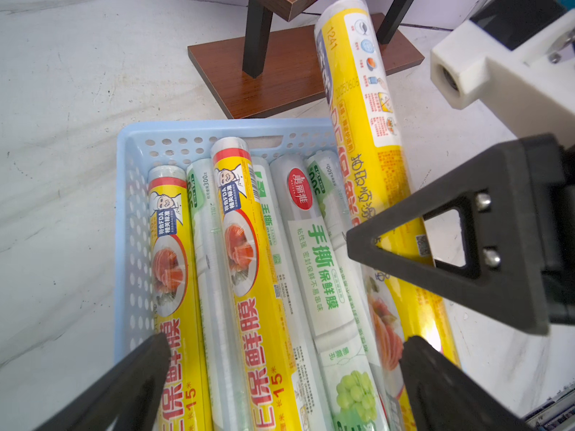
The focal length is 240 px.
The distance from the camera to the point at [520, 330] is 8.6 cm.
For the point at [70, 82] versus the point at [366, 18], the deeper object is the point at [70, 82].
Measured from the camera, the point at [490, 50] is 11.9 cm away.
